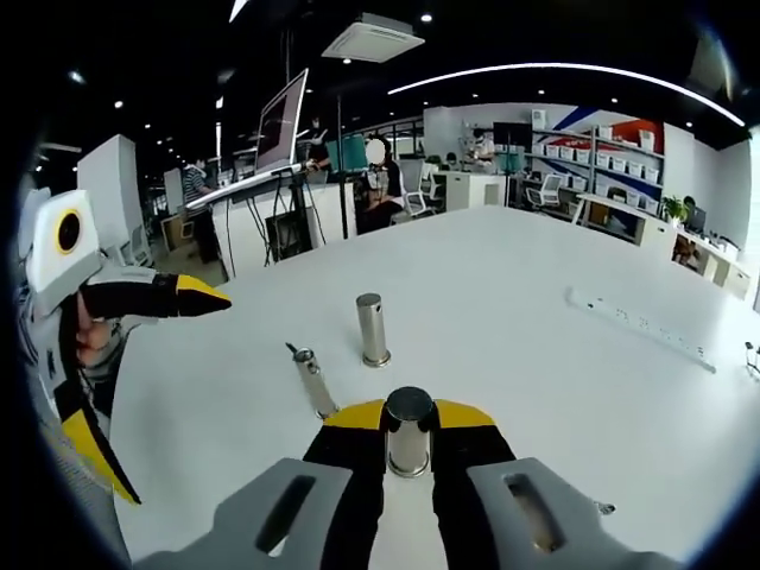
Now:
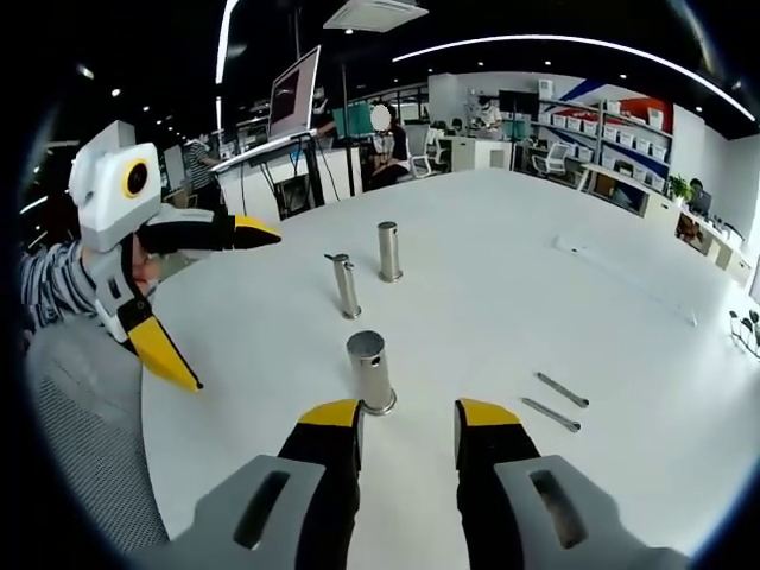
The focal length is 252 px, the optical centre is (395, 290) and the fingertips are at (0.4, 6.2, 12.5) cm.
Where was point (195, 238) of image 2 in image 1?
[138, 301]
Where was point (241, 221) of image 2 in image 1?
[187, 283]
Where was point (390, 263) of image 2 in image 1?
[373, 345]
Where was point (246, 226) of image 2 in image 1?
[190, 289]
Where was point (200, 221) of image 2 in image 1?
[140, 282]
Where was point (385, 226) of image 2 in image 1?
[366, 301]
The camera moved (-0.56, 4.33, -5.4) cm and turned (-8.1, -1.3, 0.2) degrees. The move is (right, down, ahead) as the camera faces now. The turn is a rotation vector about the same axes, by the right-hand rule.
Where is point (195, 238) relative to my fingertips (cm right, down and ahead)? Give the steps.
Same point in image 1: (138, 301)
Lens distortion: too large to triangulate
Depth by eye ≈ 16.4 cm
Right of the camera ≈ -17.4 cm
Down from the camera ≈ -4.6 cm
From the fingertips = (right, down, depth) - fingertips = (-17.4, -4.6, 16.4) - (0.4, 6.2, 12.5) = (-17.8, -10.8, 3.9) cm
Between the fingers? no
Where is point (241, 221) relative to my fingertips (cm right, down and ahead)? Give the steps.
Same point in image 1: (187, 283)
Lens distortion: too large to triangulate
Depth by eye ≈ 19.0 cm
Right of the camera ≈ -13.9 cm
Down from the camera ≈ -6.2 cm
From the fingertips = (right, down, depth) - fingertips = (-13.9, -6.2, 19.0) - (0.4, 6.2, 12.5) = (-14.3, -12.4, 6.5) cm
Between the fingers? no
